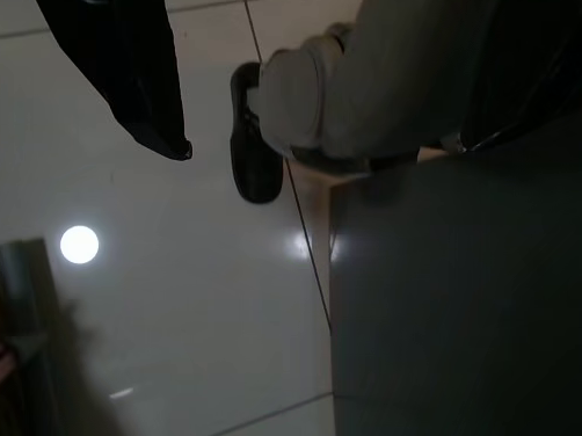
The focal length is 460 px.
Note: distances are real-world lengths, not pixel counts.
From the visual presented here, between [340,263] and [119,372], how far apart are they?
319 mm

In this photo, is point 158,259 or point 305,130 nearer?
point 305,130

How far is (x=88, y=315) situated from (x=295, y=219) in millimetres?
301

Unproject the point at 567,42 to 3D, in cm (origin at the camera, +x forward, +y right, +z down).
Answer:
(7.4, 4.4, -2.8)

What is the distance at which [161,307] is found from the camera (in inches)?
23.87

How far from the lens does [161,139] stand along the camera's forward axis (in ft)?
0.312

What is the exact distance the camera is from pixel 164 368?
0.605 metres

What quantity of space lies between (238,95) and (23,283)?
34.7 centimetres

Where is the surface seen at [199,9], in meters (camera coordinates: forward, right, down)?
(0.623, -0.125, -0.285)

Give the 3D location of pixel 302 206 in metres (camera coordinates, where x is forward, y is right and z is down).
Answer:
(0.668, 0.015, -0.016)

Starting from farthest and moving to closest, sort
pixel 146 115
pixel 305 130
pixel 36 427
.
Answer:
1. pixel 36 427
2. pixel 305 130
3. pixel 146 115

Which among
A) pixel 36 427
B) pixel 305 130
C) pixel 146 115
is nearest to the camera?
pixel 146 115

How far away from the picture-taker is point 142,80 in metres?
0.080

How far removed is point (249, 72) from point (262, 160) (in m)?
0.117

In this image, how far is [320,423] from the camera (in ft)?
2.197

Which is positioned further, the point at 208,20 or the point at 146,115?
the point at 208,20

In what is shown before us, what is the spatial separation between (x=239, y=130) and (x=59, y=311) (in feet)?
1.057

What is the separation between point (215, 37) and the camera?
628 millimetres

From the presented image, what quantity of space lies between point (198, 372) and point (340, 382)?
19.2 centimetres

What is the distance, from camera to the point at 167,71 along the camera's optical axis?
9.2cm

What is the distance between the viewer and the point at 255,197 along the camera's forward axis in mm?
634

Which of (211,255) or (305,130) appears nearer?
(305,130)

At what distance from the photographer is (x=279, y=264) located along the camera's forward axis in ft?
2.153
